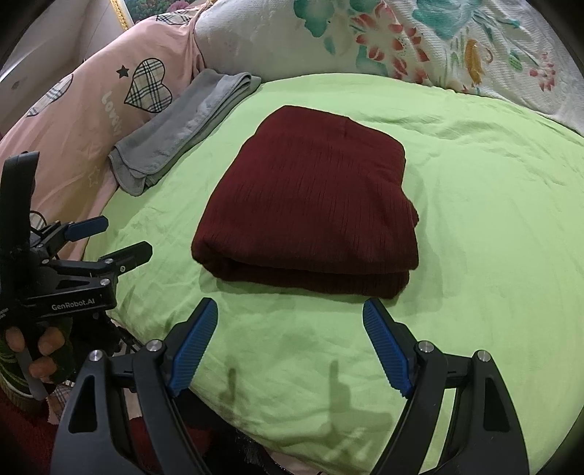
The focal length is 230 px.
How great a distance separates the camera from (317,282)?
21.6 centimetres

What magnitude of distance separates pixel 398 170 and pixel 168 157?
0.49m

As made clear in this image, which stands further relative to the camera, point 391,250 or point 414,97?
point 414,97

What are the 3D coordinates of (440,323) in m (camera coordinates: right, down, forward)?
(0.140, 0.077, 0.160)

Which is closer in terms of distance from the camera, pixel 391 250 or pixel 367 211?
pixel 391 250

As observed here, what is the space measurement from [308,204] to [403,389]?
0.543ft

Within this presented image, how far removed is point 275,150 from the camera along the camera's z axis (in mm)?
256

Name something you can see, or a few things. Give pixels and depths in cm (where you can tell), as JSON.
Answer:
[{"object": "floral quilt", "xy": [419, 40]}, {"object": "sweater", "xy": [310, 204], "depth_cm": 20.0}]

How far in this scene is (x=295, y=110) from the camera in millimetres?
308

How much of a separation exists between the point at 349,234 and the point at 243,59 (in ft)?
2.33

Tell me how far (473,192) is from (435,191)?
0.204ft

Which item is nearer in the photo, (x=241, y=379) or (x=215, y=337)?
(x=241, y=379)

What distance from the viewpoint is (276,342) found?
19.5 centimetres

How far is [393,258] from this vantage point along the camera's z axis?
162 millimetres

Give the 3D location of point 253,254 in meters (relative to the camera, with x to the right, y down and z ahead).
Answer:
(-0.030, 0.014, 0.199)

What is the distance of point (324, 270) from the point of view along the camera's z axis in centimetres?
18.9

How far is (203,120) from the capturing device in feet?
1.65

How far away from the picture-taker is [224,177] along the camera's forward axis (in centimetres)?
25.7
